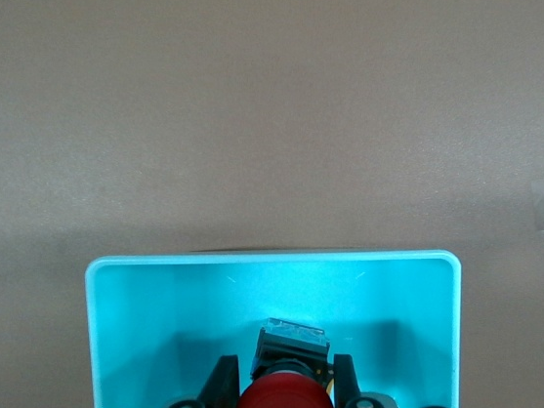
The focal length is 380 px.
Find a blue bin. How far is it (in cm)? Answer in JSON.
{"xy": [166, 312], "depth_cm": 20.4}
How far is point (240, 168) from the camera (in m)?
0.21
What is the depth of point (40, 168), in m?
0.21
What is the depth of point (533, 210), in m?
0.22
